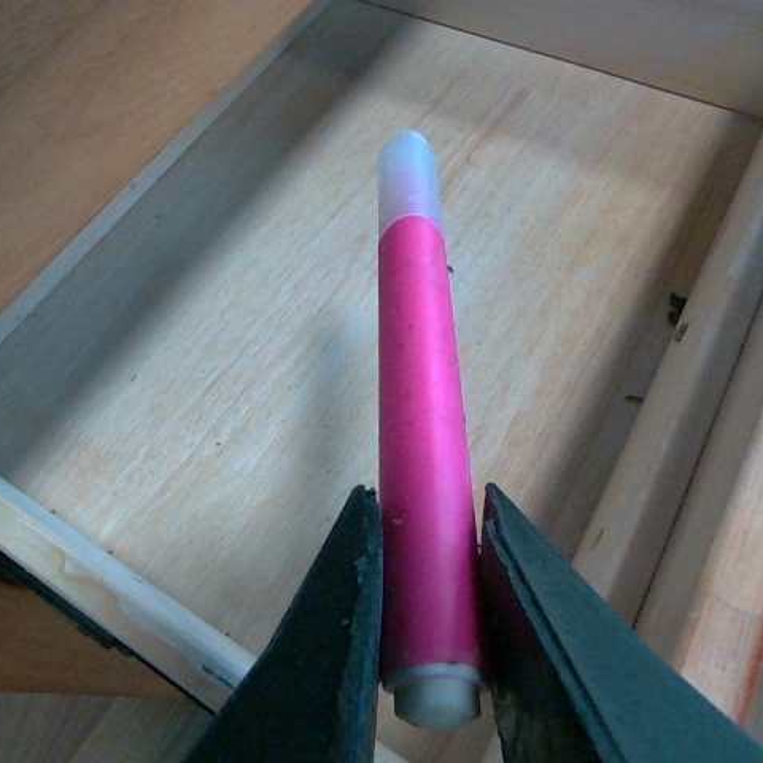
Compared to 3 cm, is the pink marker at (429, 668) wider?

no

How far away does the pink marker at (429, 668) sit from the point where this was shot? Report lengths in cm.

7.9 cm

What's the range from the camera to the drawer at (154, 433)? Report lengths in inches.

10.2 in

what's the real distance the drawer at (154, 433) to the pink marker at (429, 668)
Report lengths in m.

0.202 m

